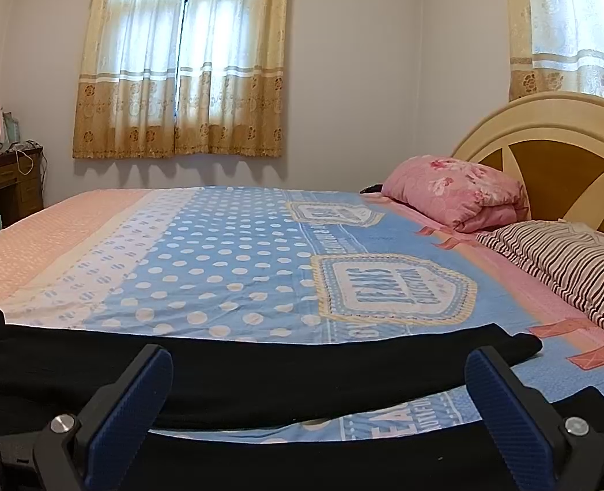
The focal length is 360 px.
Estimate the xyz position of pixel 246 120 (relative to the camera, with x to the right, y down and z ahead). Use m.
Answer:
(-0.375, -0.832, 2.237)

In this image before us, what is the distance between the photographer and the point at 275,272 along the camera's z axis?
710mm

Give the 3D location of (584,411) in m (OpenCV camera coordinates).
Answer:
(0.315, 0.187, 0.269)

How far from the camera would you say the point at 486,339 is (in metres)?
0.476

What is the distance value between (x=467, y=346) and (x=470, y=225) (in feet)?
2.406

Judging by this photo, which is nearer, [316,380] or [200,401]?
[200,401]

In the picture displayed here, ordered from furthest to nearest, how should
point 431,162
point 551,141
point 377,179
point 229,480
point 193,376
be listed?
point 377,179 > point 431,162 > point 551,141 > point 193,376 > point 229,480

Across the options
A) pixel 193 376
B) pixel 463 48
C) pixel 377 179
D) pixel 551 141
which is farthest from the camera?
pixel 377 179

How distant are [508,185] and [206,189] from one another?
1.293 m

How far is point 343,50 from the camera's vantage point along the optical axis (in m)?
2.177

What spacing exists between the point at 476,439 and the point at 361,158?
7.540 feet

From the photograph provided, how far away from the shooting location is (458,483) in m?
0.233

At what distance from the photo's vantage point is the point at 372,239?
94.8 centimetres

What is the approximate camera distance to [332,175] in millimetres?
2449

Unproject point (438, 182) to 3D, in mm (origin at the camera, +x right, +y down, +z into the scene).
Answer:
(492, -227, 1204)

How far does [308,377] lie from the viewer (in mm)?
405

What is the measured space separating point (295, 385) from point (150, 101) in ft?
7.630

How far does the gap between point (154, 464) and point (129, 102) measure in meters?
2.442

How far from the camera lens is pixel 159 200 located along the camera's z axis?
4.371 feet

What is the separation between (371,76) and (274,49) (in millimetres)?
698

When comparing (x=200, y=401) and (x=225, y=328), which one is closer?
(x=200, y=401)

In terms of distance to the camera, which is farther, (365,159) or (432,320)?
(365,159)

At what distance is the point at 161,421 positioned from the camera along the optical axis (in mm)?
308
